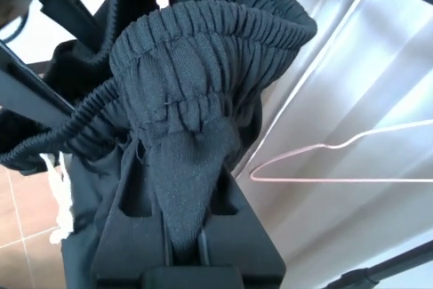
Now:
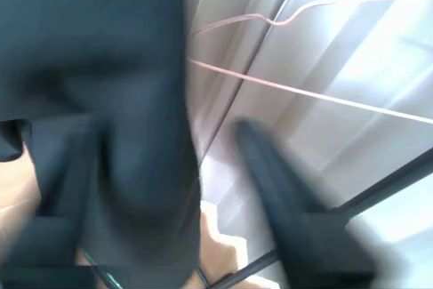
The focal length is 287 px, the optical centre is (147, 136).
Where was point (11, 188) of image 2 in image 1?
[37, 216]
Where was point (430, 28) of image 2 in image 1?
out of view
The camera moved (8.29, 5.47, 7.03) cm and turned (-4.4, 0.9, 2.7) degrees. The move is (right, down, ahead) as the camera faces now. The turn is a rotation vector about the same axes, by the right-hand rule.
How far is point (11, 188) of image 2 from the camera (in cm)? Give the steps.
Match in image 1: (37, 216)
Lens distortion: small
Without the rotation = (37, 216) rotated by (4.4, -0.9, -2.7) degrees = (37, 198)
Disparity in x = 37 − 11 = 26 px
Pixels from centre = 37 − 147 = -110 px
Depth = (focal length × move right − pixels from centre × move ahead) ÷ disparity = (287 × 8.29 − (-110) × 7.03) ÷ 26 = (2379.23 − (-773.3)) ÷ 26 = 3152.53 ÷ 26 = 121.3 cm
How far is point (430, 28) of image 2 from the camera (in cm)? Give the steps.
Match in image 1: out of view, so can't triangulate
Estimated depth ≈ 41.5 cm
